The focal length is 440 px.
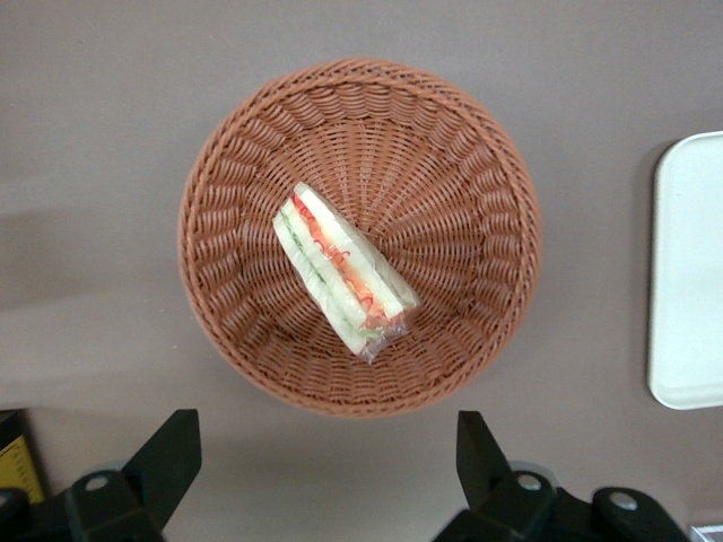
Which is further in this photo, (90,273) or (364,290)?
(90,273)

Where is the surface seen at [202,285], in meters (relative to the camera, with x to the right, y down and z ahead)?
(-0.135, 0.007, 0.365)

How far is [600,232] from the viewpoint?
0.403 metres

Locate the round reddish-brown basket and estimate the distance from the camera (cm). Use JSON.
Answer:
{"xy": [476, 203], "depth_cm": 38.6}

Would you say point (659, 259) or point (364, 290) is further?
point (659, 259)

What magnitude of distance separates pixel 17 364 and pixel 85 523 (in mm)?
458

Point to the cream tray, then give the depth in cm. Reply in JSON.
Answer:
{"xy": [687, 282], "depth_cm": 41.2}

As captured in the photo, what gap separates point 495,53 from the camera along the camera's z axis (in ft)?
1.203

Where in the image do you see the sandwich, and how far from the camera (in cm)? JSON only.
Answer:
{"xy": [340, 276], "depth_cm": 31.3}

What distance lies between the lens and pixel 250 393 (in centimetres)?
44.5

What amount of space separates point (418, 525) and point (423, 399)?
19.5 centimetres

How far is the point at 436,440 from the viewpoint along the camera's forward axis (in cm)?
45.7

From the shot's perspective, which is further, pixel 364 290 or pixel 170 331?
pixel 170 331

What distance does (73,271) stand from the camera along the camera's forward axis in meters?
0.414

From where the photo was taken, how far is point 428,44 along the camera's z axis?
365 mm

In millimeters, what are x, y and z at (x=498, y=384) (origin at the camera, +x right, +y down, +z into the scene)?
(135, 108, 441)

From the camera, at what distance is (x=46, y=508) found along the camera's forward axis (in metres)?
0.102

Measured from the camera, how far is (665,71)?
1.212ft

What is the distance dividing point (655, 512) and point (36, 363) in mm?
524
